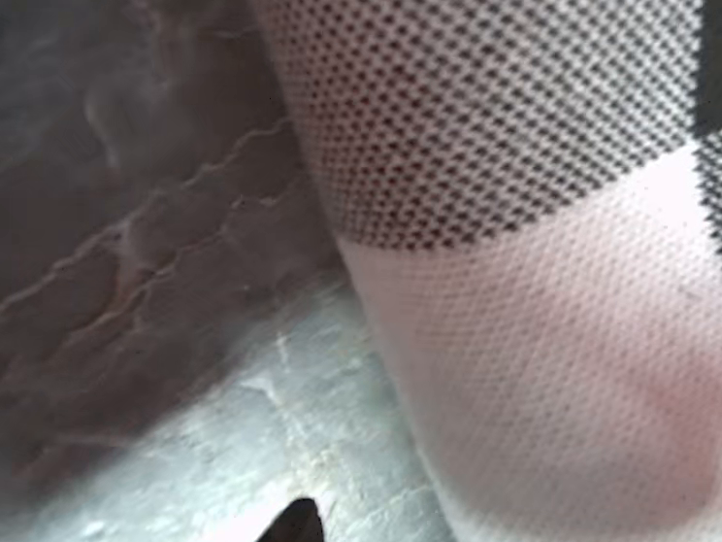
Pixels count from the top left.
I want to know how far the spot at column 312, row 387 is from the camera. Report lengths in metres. 0.137 m
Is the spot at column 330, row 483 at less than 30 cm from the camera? yes
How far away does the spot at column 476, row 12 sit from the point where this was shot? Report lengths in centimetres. 7.5 cm
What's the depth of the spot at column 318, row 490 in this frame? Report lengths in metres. 0.142 m
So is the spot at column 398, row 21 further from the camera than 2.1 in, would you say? yes
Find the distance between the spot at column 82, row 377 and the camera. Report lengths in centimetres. 12.4 cm
